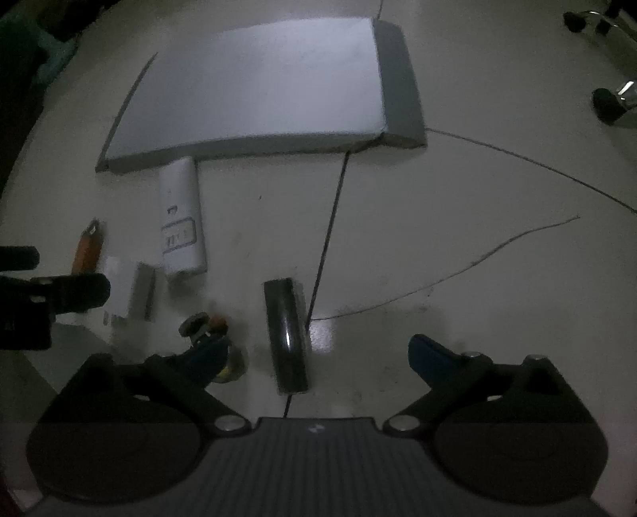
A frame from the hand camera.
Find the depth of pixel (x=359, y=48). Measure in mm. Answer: Roughly 301mm.
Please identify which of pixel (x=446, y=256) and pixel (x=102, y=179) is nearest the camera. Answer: Pixel (x=446, y=256).
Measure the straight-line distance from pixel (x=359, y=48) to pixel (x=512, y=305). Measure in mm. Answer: Roughly 351mm.
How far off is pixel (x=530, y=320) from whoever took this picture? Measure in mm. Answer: Roughly 237mm.
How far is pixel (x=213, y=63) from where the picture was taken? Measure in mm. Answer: Roughly 317mm.
